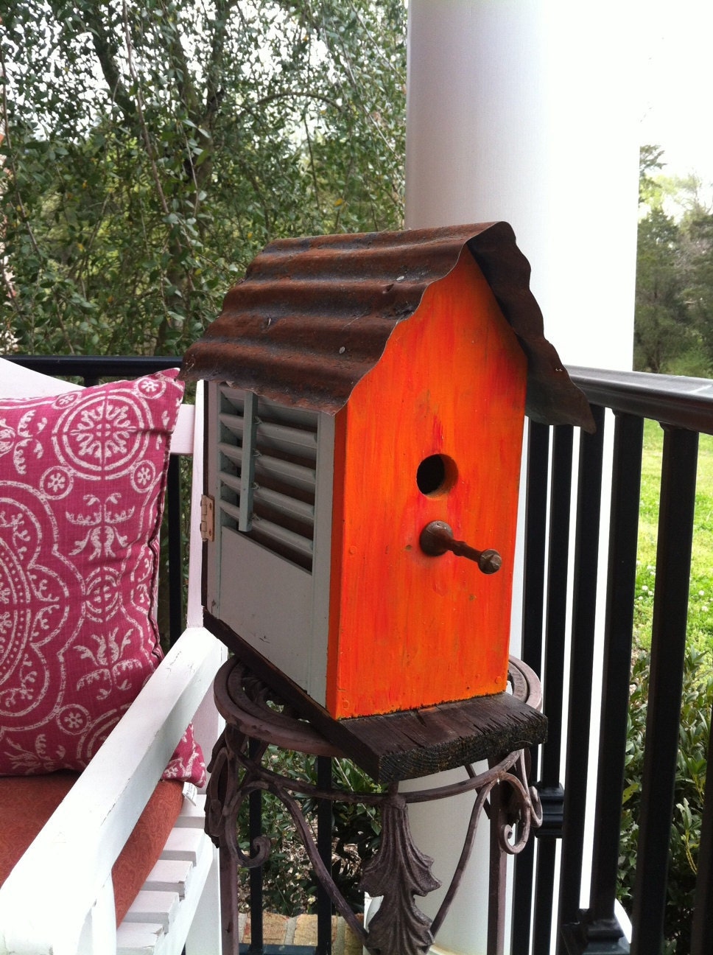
Length of the birdhouse at (x=373, y=463) (longest side), in centimeters? A rough figure will do. Digits only.
46

Report the depth value at the wooden perch peg at (x=447, y=541). [centimeters] A rough figure will do. Digits only.
116

